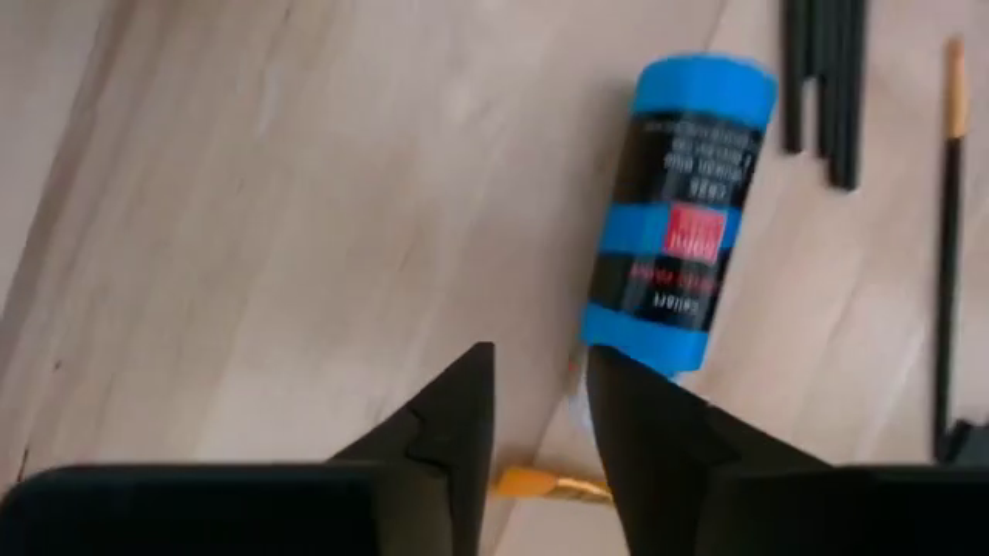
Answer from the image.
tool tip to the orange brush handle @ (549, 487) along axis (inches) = 1.1
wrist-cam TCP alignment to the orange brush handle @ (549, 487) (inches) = right by 0.2; down by 2.2
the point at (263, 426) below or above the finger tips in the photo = below
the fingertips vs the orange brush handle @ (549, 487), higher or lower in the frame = higher
